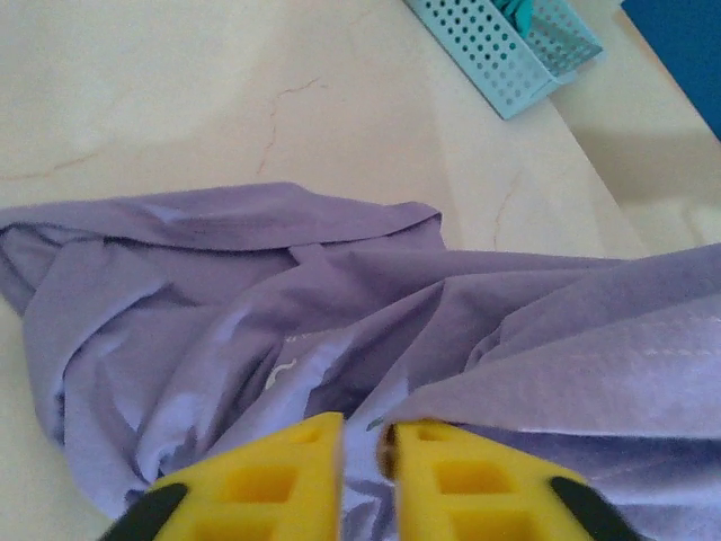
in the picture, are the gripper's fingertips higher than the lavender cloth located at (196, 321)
no
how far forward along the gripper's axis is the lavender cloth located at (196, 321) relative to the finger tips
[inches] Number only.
6
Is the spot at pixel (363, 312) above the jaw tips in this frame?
yes
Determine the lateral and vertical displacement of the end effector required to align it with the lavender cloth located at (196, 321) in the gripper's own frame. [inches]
4 to the left / 3 down
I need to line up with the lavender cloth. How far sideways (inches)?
4 to the left
